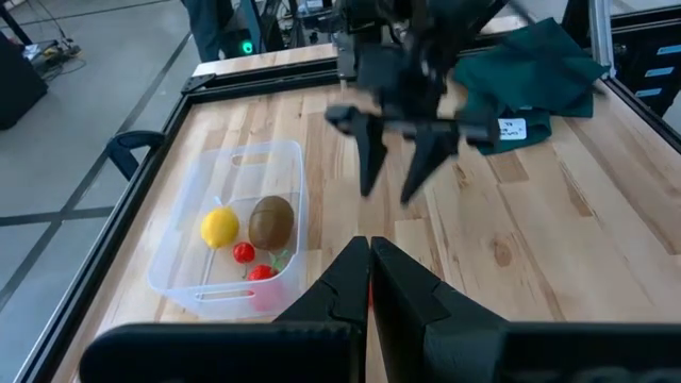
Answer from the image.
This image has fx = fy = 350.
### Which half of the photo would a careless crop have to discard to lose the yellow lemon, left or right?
left

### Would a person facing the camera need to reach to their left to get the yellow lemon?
no

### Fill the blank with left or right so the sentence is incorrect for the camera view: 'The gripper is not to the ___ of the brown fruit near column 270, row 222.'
right

